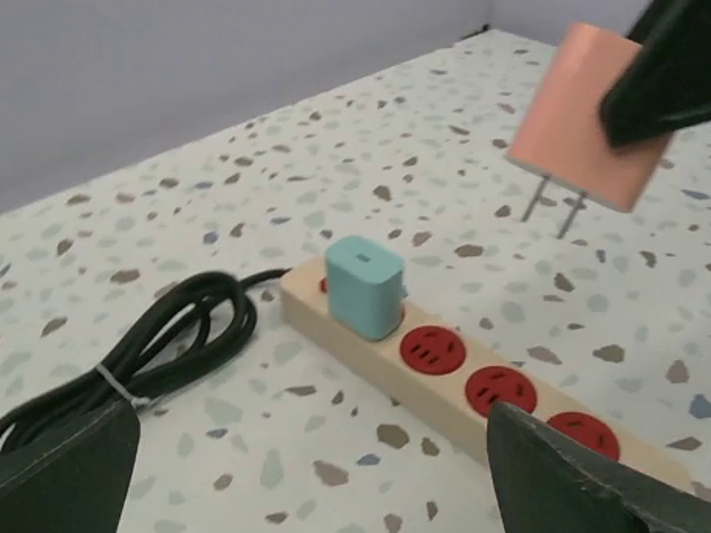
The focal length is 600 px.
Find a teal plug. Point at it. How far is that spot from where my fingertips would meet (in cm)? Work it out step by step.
Where the fingertips would meet: pixel (310, 416), depth ≈ 14.8 cm
Teal plug: pixel (362, 269), depth ≈ 31.6 cm
Forward = object depth − fingertip depth = 31.6 − 14.8 = 16.8 cm
Right of the fingertips ≈ 1.8 cm
Down from the fingertips ≈ -4.9 cm
Distance = √(forward² + right² + down²) = √(16.8² + 1.8² + (-4.9)²) = 17.6 cm
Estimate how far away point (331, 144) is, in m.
0.57
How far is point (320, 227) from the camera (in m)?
0.47
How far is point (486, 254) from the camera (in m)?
0.44
